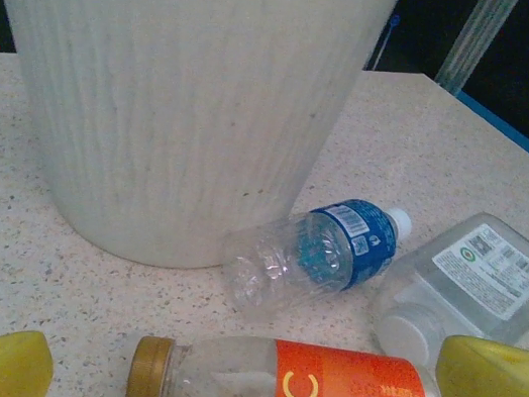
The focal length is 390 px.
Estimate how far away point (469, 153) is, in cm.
53.5
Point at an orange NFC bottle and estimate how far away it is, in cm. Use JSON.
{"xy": [268, 395], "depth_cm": 19.2}
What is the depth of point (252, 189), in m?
0.250
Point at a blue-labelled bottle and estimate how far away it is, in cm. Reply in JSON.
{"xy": [299, 259], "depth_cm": 25.2}
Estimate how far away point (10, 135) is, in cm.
36.9
